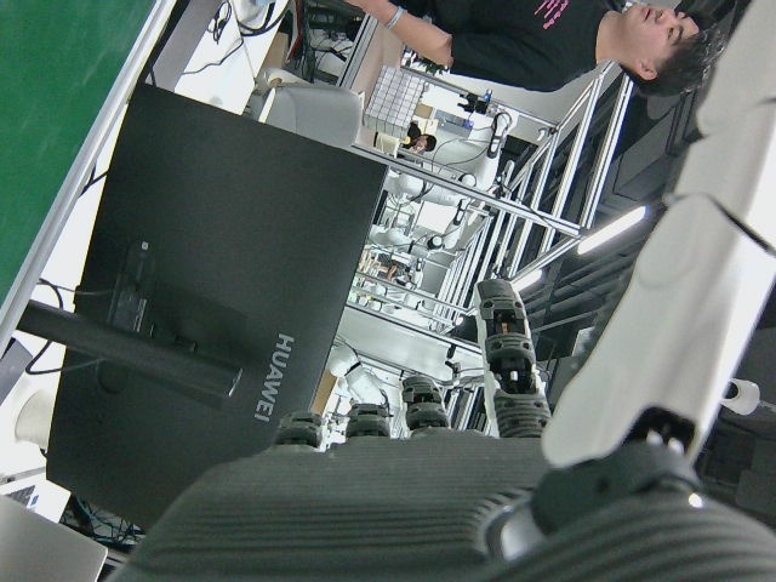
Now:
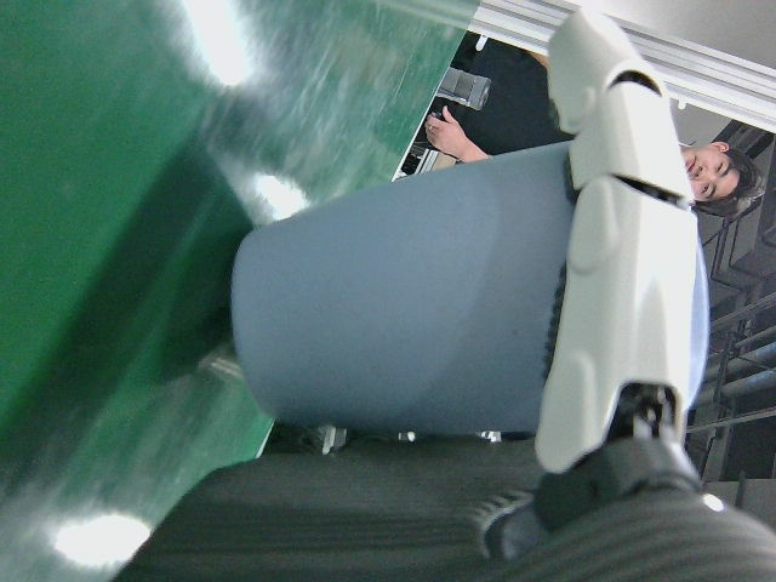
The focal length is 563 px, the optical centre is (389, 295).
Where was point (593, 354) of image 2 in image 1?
moved
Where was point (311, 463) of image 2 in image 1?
on the gripper
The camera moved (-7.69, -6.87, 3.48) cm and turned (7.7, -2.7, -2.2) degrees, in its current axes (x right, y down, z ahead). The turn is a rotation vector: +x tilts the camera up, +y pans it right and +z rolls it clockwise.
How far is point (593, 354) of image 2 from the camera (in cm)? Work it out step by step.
Same point in image 1: it moved, so can't triangulate
Estimated depth ≈ 9.6 cm
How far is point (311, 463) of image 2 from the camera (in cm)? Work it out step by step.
Same point in image 1: it moves with the camera, so can't triangulate
Estimated depth ≈ 11.8 cm
